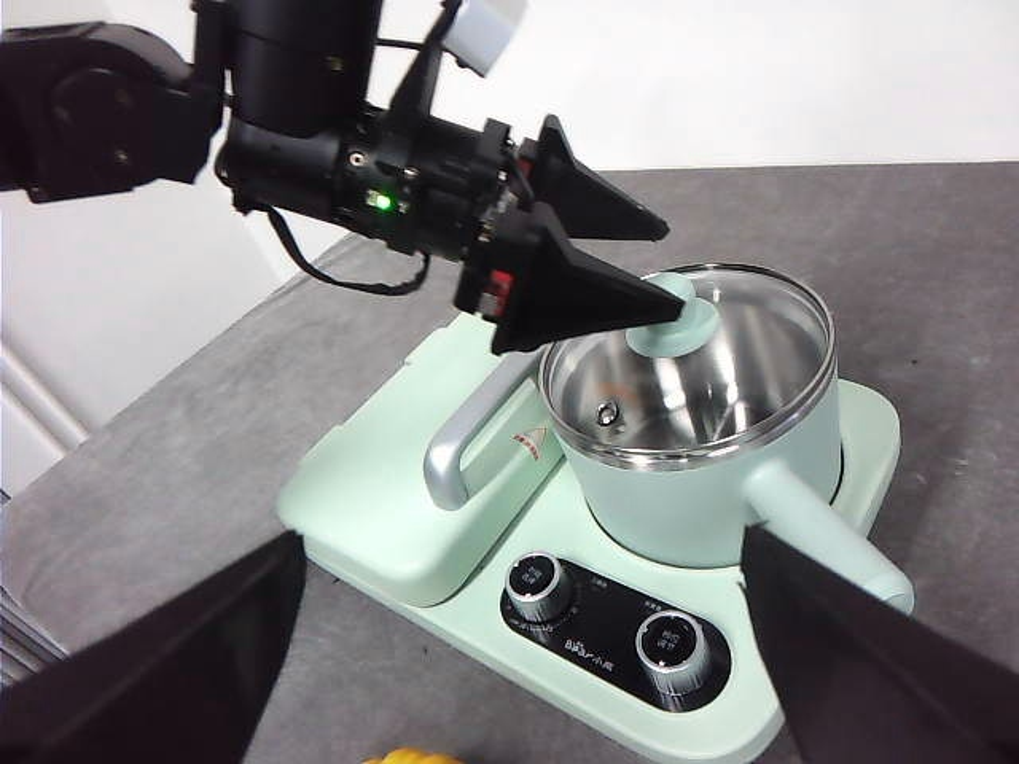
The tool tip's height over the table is 29.6 centimeters.
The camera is 39.2 centimeters above the table.
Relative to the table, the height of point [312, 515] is 8.5 centimeters.
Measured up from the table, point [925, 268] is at 0.0 centimeters.
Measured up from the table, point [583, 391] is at 13.4 centimeters.
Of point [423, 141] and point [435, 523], point [435, 523] is lower.
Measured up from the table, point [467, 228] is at 26.3 centimeters.
